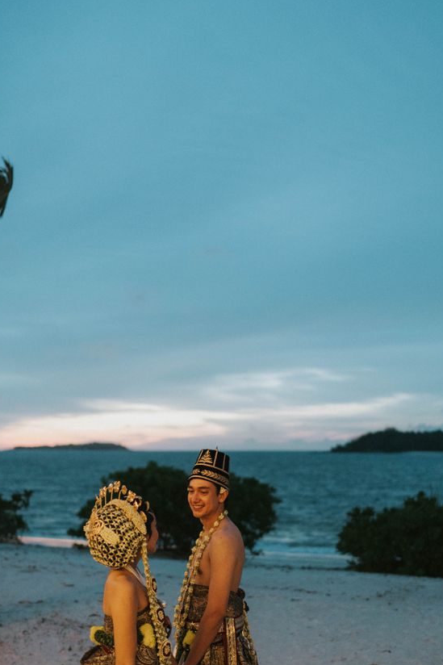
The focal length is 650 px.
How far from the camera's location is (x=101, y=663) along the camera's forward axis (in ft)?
9.59

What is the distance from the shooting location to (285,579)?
12.4m

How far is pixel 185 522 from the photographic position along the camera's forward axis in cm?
1616

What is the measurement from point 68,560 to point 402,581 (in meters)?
6.88

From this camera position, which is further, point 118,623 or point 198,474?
point 198,474

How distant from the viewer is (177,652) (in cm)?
342

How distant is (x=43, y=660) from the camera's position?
701 centimetres

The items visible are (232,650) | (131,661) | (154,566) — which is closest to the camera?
(131,661)

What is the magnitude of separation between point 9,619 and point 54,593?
1786mm

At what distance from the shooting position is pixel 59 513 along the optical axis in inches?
1985

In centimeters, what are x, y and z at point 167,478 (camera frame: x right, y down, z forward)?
(-141, 382, 1691)

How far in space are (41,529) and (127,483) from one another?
955 inches

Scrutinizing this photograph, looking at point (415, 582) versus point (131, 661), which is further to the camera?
point (415, 582)

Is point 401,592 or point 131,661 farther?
point 401,592

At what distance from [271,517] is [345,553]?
10.2 feet

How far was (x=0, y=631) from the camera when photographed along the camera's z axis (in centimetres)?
795

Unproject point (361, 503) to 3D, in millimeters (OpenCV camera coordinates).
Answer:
(13369, 16369, 61067)

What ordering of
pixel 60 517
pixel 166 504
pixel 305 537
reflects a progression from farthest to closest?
pixel 60 517, pixel 305 537, pixel 166 504

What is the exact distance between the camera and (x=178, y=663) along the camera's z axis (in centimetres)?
335

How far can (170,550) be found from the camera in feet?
54.3

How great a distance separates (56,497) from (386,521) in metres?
58.3

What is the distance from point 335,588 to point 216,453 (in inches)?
351

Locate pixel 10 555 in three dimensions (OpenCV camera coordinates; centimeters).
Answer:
(-449, 477, 1381)
